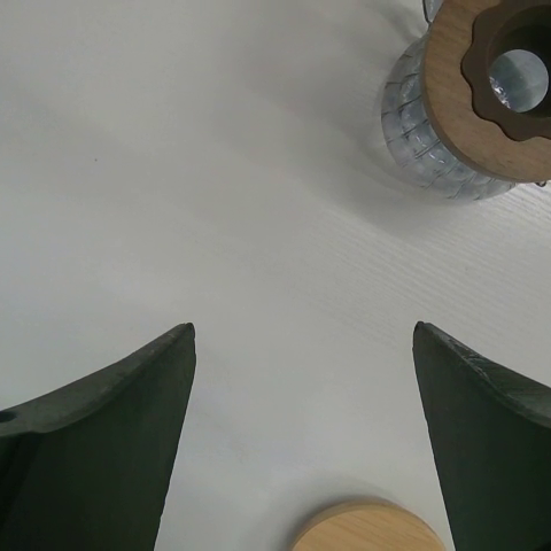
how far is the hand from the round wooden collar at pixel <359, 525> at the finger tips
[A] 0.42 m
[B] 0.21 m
B
